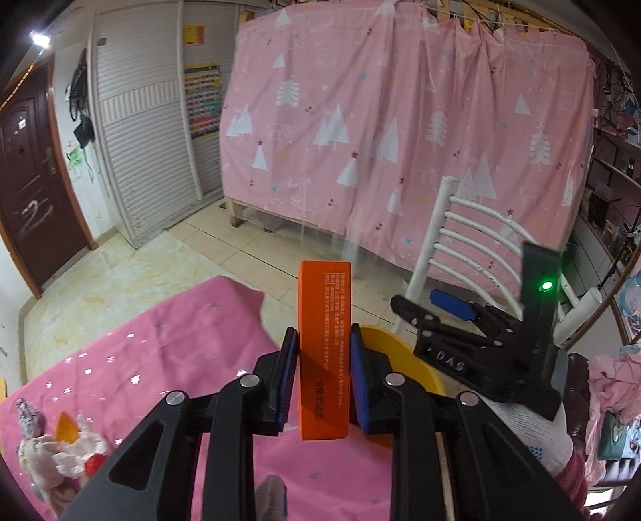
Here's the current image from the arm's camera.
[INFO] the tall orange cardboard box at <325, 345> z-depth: 11.1 cm.
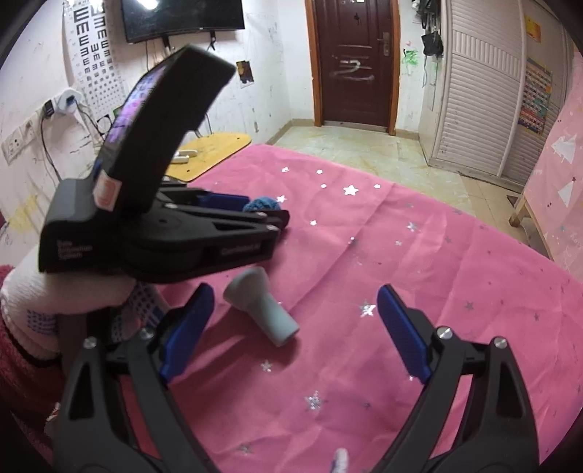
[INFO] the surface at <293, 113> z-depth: 230.5 cm.
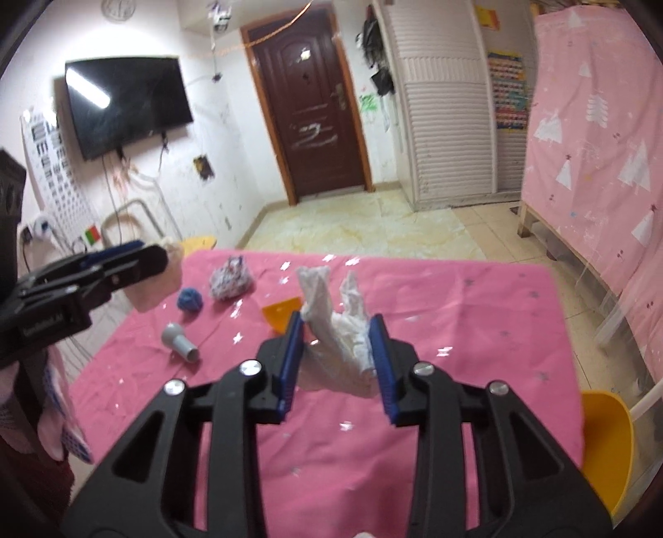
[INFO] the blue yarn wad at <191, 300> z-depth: 28.7 cm.
